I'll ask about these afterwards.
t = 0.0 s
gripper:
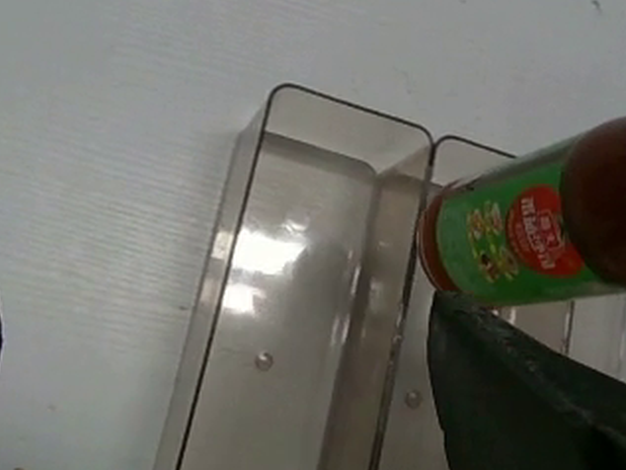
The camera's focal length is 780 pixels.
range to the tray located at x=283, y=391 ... 37.3 centimetres
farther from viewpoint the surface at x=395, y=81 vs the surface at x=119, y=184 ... the surface at x=395, y=81
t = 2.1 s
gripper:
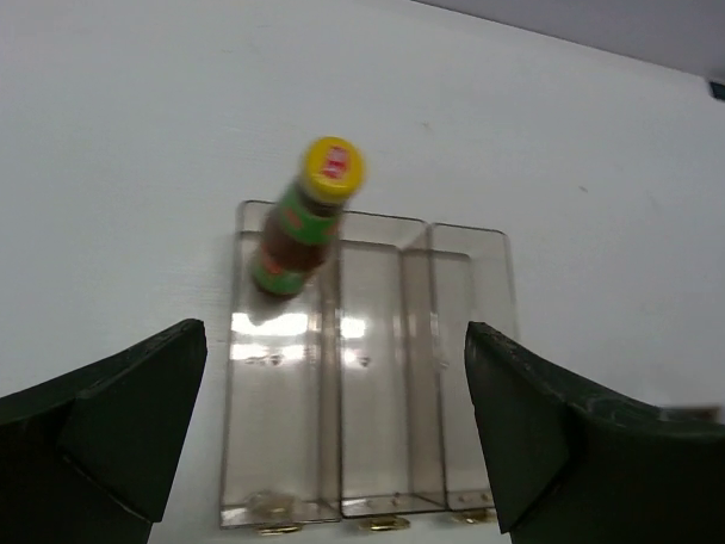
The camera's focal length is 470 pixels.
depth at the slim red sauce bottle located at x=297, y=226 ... 27.2 centimetres
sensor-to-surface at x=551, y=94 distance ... 58.3 centimetres
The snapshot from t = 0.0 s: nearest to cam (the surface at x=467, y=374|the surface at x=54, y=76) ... the surface at x=467, y=374
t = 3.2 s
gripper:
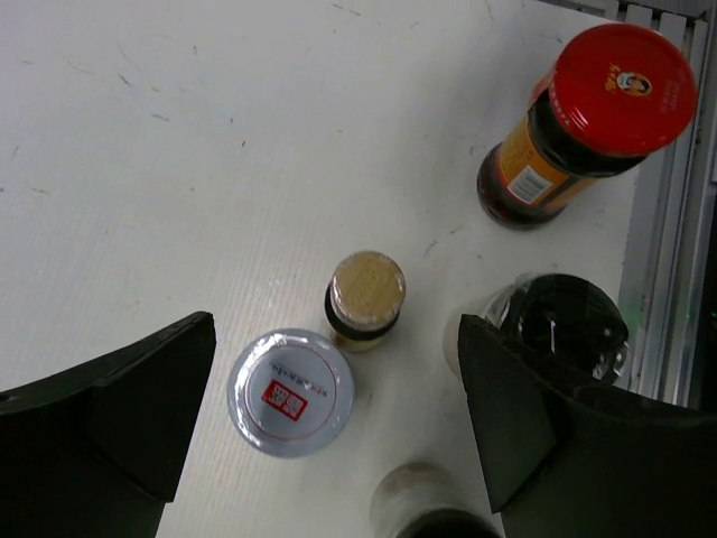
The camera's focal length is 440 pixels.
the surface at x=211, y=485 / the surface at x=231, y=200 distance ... 19.9 centimetres
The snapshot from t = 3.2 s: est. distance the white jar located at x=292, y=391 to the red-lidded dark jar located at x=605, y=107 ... 19.5 centimetres
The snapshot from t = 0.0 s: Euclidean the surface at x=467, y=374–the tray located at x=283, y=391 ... 25.6 centimetres
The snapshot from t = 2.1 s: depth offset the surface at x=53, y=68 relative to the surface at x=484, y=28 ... -18.4 centimetres
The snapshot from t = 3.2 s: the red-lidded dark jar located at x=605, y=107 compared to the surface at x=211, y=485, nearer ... the red-lidded dark jar located at x=605, y=107
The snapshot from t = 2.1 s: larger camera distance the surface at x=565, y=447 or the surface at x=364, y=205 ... the surface at x=364, y=205
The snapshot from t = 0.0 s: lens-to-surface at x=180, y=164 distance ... 37.7 centimetres
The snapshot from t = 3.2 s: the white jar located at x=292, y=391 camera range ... 21.0 centimetres
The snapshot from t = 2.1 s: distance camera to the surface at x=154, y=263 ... 37.6 centimetres
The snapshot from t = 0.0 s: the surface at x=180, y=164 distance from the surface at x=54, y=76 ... 7.5 centimetres
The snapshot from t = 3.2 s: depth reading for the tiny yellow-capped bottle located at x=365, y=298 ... 16.2 centimetres
